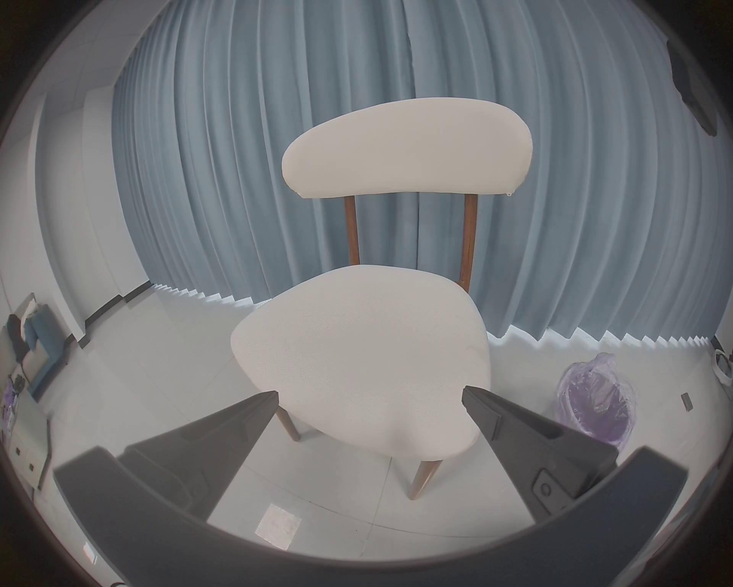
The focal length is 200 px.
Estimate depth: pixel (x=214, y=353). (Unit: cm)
83.6 centimeters
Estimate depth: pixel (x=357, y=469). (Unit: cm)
43.4 centimeters
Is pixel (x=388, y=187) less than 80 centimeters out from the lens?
Yes
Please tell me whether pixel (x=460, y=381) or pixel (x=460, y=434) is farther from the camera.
Pixel (x=460, y=381)
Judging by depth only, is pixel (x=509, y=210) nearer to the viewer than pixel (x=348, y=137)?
No
